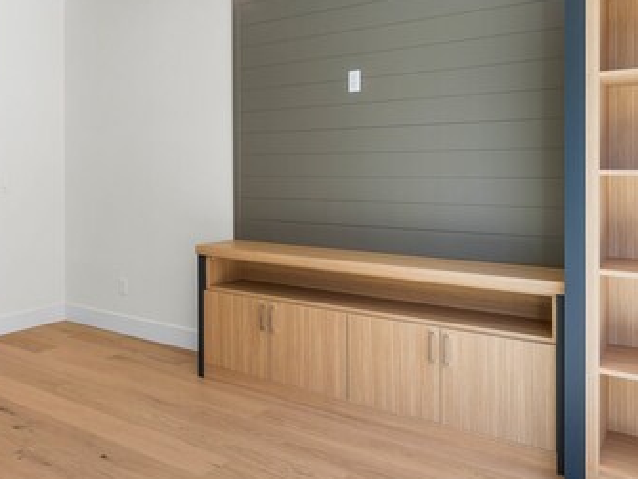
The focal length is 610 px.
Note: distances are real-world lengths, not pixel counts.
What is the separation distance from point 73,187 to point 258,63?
2070mm

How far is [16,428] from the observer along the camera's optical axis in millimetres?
2967

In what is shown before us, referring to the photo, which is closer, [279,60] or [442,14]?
[442,14]

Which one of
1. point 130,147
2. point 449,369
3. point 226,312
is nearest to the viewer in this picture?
point 449,369

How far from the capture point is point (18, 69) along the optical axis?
4425 millimetres

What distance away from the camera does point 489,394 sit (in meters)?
2.82

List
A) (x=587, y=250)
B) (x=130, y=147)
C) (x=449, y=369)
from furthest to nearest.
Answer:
(x=130, y=147) → (x=449, y=369) → (x=587, y=250)

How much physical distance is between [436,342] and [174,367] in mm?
1764

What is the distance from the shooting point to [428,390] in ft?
9.75

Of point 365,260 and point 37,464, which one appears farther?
point 365,260

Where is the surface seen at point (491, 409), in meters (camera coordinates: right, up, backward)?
(0.75, -0.73, -2.83)

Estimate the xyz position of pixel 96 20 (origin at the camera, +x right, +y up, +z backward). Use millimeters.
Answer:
(-1751, 1726, -4498)

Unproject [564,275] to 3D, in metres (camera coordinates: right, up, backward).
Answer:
(0.98, -0.13, -2.54)

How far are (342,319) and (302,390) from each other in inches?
18.8

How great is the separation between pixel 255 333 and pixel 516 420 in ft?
4.63

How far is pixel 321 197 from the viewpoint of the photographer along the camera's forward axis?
359cm

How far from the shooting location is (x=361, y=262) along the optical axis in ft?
10.1

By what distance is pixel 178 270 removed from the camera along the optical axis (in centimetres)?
426

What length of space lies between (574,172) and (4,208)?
395 cm

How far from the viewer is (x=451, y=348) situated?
2.88m

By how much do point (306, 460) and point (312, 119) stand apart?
1.86 metres

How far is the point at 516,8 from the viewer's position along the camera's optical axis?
9.49 feet
